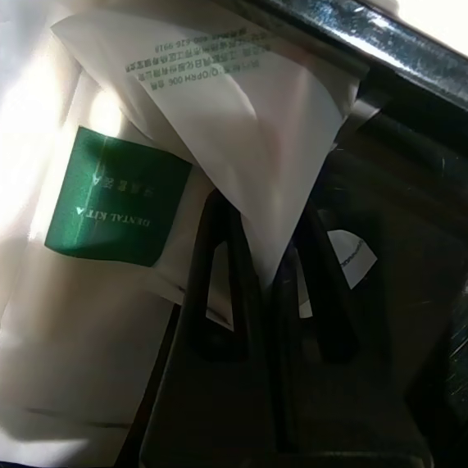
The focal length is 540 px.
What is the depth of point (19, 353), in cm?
13.5
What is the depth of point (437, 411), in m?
0.143
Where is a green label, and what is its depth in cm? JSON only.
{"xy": [126, 178], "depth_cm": 12.5}
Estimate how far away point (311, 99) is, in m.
0.105
